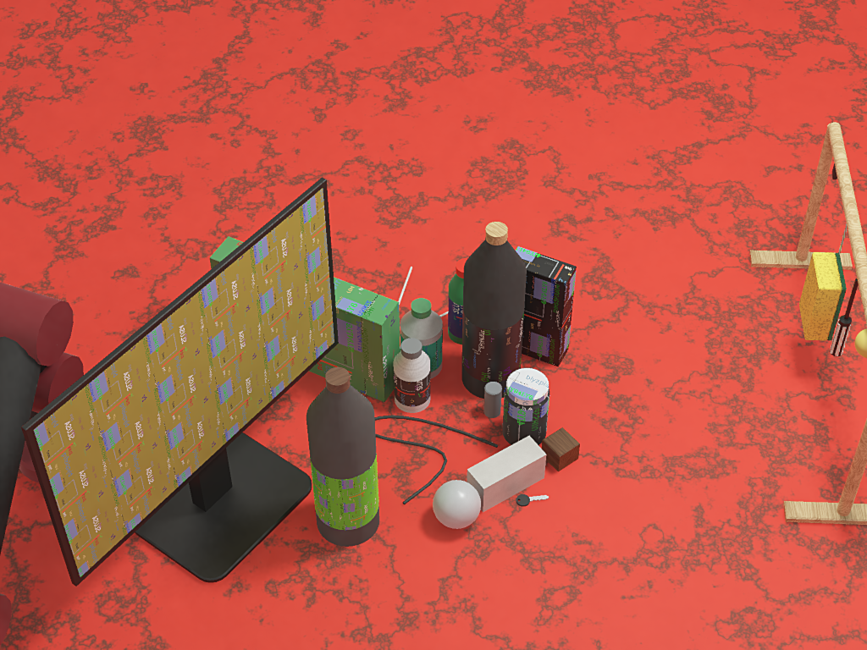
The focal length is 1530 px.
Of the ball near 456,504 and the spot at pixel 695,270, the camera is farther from the spot at pixel 695,270.
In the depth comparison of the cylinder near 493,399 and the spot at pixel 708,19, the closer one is the cylinder near 493,399.
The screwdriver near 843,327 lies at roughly 2.13 m from the camera.
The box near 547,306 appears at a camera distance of 2.23 m.
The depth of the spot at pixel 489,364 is 2.21 m.
